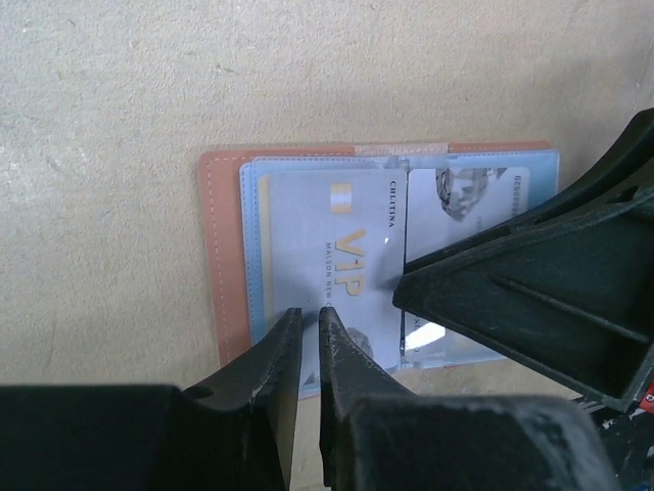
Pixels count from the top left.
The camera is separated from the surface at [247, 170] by 138 millimeters.
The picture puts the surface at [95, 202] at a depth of 130 millimeters.
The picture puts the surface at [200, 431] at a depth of 42 millimeters.
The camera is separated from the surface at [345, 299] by 156 millimeters.
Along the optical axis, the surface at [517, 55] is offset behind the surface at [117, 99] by 49 millimeters.
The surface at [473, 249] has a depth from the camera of 146 millimeters.
